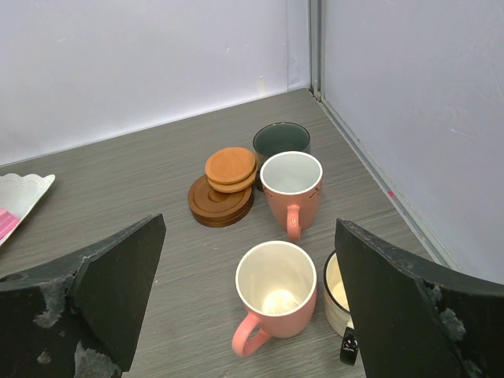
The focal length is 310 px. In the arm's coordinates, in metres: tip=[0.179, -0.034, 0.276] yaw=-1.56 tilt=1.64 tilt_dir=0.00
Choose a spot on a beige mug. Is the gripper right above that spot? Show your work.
Beige mug: pixel (339, 315)
Where the gripper would land: (293, 371)
Error right in the image ≈ 0.054 m
Error up in the image ≈ 0.036 m
Image right, in the arm's axes = (cos(yaw), sin(yaw)) = (cos(-1.56), sin(-1.56)) = (0.011, -1.000)
Image up, in the arm's axes = (-sin(yaw), cos(yaw)) = (1.000, 0.011)
Move = error right × image right + error up × image up = 0.054 × (0.011, -1.000) + 0.036 × (1.000, 0.011) = (0.037, -0.054) m
Target = tip + move = (0.179, -0.034) + (0.037, -0.054) = (0.216, -0.088) m
Distance to move = √(0.037² + (-0.054)²) = 0.065 m
Lined up (within 0.02 m)? 0.065 ≥ 0.02, so no
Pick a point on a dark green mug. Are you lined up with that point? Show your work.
Dark green mug: pixel (282, 137)
Where the gripper would land: (293, 371)
Error right in the image ≈ 0.016 m (measured in the arm's xy plane; from this camera angle, the point appears left of the landing spot)
Error up in the image ≈ 0.327 m
Image right, in the arm's axes = (cos(yaw), sin(yaw)) = (cos(-1.56), sin(-1.56)) = (0.011, -1.000)
Image up, in the arm's axes = (-sin(yaw), cos(yaw)) = (1.000, 0.011)
Move = error right × image right + error up × image up = 0.016 × (0.011, -1.000) + 0.327 × (1.000, 0.011) = (0.327, -0.012) m
Target = tip + move = (0.179, -0.034) + (0.327, -0.012) = (0.506, -0.046) m
Distance to move = √(0.327² + (-0.012)²) = 0.327 m
Lined up (within 0.02 m)? 0.327 ≥ 0.02, so no
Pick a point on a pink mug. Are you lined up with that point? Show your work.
Pink mug: pixel (276, 273)
Where the gripper would land: (293, 371)
Error right in the image ≈ -0.008 m
Error up in the image ≈ 0.090 m
Image right, in the arm's axes = (cos(yaw), sin(yaw)) = (cos(-1.56), sin(-1.56)) = (0.011, -1.000)
Image up, in the arm's axes = (-sin(yaw), cos(yaw)) = (1.000, 0.011)
Move = error right × image right + error up × image up = -0.008 × (0.011, -1.000) + 0.090 × (1.000, 0.011) = (0.090, 0.009) m
Target = tip + move = (0.179, -0.034) + (0.090, 0.009) = (0.269, -0.025) m
Distance to move = √(0.090² + 0.009²) = 0.090 m
Lined up (within 0.02 m)? 0.090 ≥ 0.02, so no
